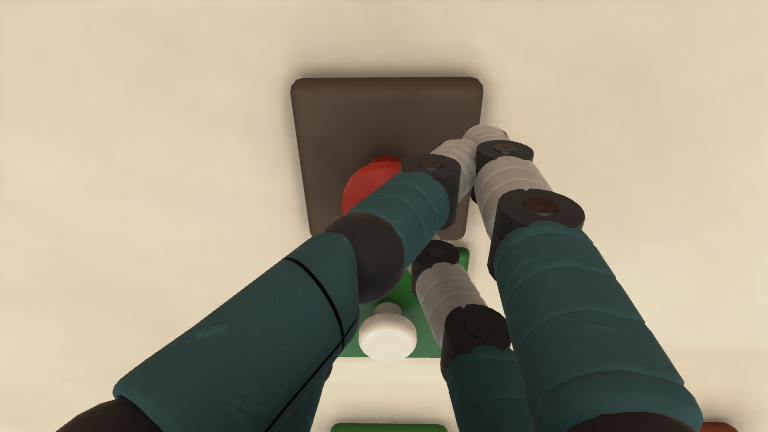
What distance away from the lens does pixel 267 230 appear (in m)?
0.217

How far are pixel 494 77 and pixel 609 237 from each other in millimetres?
118

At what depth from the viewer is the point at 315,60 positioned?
0.167 m

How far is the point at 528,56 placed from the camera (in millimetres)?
165

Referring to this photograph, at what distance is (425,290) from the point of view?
0.389ft

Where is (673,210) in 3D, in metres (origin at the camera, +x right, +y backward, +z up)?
(0.157, -0.205, 0.003)

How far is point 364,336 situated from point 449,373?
126 millimetres

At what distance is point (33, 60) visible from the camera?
0.170 metres

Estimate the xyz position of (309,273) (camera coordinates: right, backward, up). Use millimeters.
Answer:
(-12, -62, -9)

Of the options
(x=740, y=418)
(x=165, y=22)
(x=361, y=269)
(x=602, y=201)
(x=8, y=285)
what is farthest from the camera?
(x=740, y=418)

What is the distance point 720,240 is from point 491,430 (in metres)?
0.220

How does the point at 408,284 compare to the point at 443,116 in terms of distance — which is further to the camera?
the point at 408,284

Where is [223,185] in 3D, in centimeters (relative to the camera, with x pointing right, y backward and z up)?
(-8.6, -20.2, 1.6)

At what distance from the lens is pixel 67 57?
0.169 m

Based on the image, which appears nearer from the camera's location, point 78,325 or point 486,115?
point 486,115

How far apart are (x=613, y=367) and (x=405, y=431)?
0.312 meters

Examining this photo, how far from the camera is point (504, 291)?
0.069 m

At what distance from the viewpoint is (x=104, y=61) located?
0.169 meters

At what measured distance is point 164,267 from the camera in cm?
23.4

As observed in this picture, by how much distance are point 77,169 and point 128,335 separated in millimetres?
131

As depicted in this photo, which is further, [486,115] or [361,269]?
[486,115]

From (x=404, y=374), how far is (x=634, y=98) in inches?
9.06

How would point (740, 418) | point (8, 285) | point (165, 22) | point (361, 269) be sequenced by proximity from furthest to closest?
1. point (740, 418)
2. point (8, 285)
3. point (165, 22)
4. point (361, 269)
